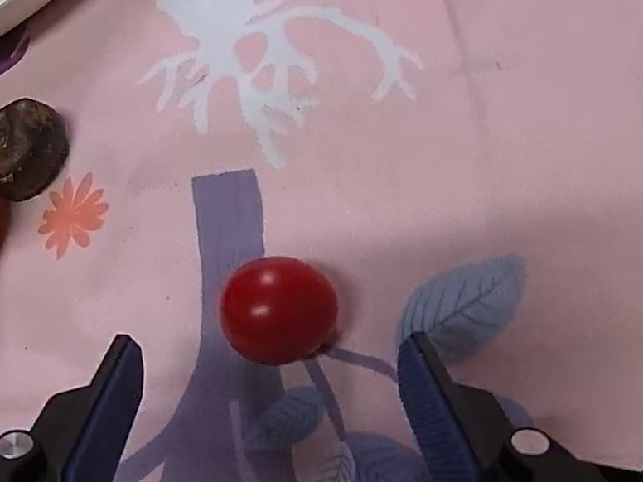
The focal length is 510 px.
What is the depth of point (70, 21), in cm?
22.7
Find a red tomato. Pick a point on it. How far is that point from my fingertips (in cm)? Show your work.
Where the fingertips would meet: at (278, 355), depth: about 12.9 cm
Red tomato: at (278, 310), depth: about 13.4 cm
Ahead = object depth - fingertip depth = 13.4 - 12.9 = 0.5 cm
Right of the fingertips: about 0.0 cm
Down from the fingertips: about -1.1 cm
Total distance = sqrt(ahead^2 + right^2 + down^2) = sqrt(0.5^2 + 0.0^2 + (-1.1)^2) = 1.2 cm
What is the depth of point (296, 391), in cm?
14.8
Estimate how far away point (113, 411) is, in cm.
9.6
